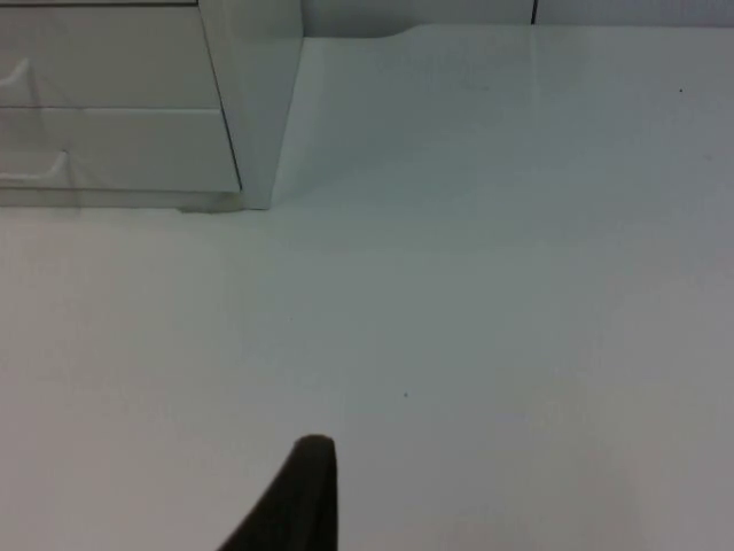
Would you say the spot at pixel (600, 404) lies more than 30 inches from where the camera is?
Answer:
No.
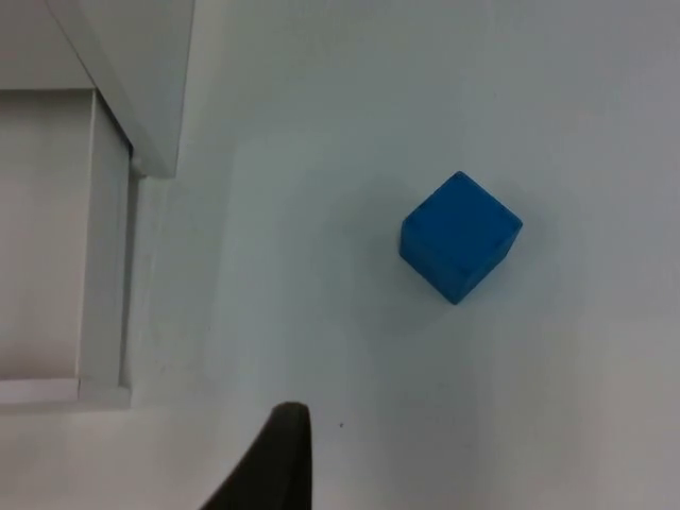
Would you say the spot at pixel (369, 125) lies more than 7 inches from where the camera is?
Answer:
Yes.
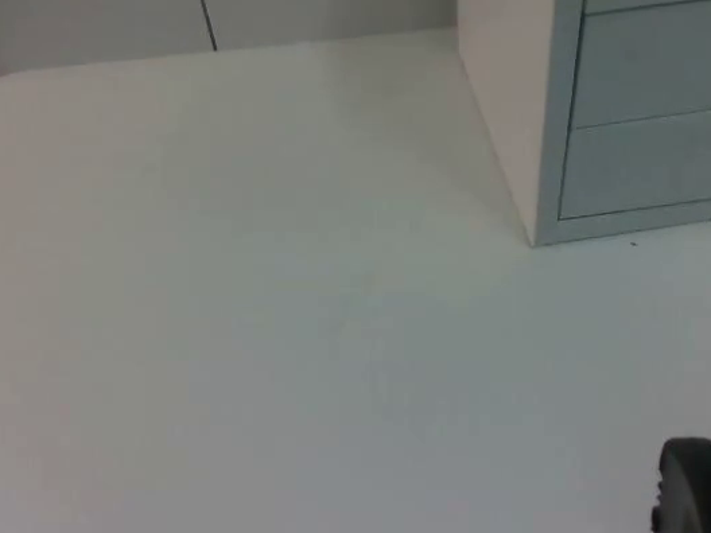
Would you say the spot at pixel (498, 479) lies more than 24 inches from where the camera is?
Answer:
No.
